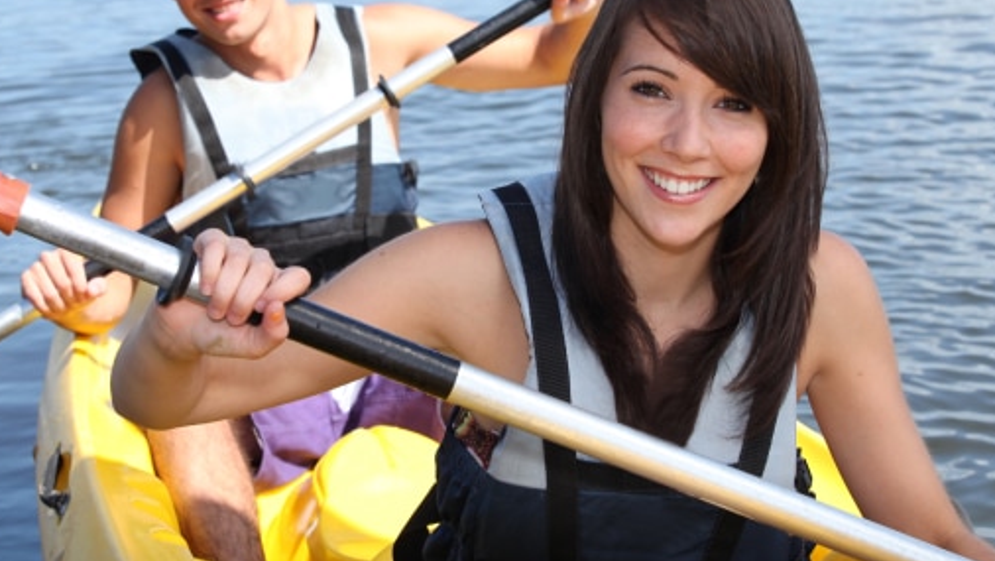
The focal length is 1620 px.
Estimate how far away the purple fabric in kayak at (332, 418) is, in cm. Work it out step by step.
Endpoints: (256, 461), (441, 406)
True span ≈ 36.1 cm
Span in pixels = √((441 − 256)² + (461 − 406)²) = 193 px
Depth = focal length × true span ÷ span in pixels = 1620 × 36.1 ÷ 193 = 303.0 cm
